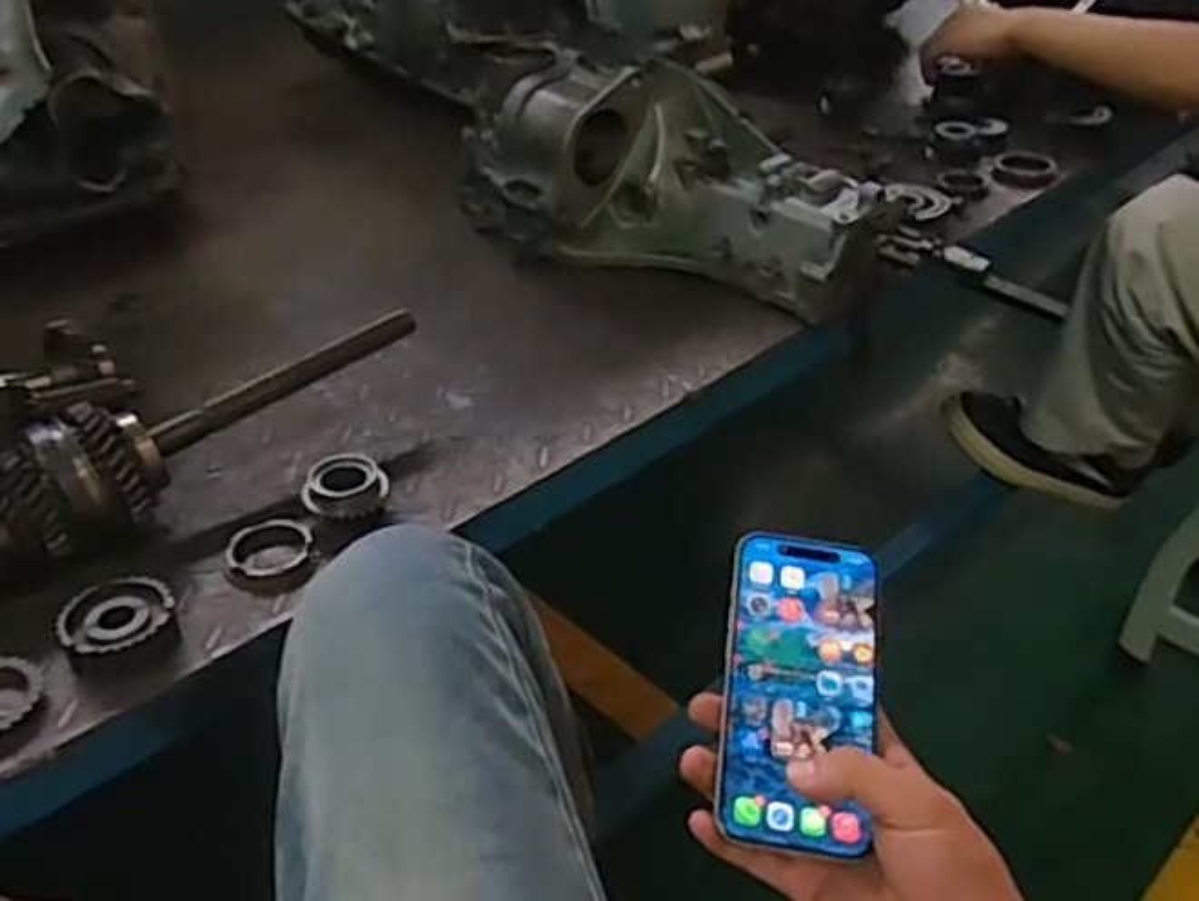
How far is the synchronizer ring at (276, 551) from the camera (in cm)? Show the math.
Opposite edges: (223, 554), (317, 554)
Actual size parallel to the image plane ≈ 5.6 cm
Apparent size = 317 - 223 = 94 px
Focal length ≈ 1080 px
Distance = focal length × actual size / apparent size = 1080 × 5.6 / 94 = 64.3 cm
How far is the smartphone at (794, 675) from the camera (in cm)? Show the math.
Opposite edges: (813, 539), (790, 852)
Actual size parallel to the image plane ≈ 14.4 cm
Apparent size = √((813 - 790)² + (852 - 539)²) = 314 px
Distance = focal length × actual size / apparent size = 1080 × 14.4 / 314 = 49.5 cm
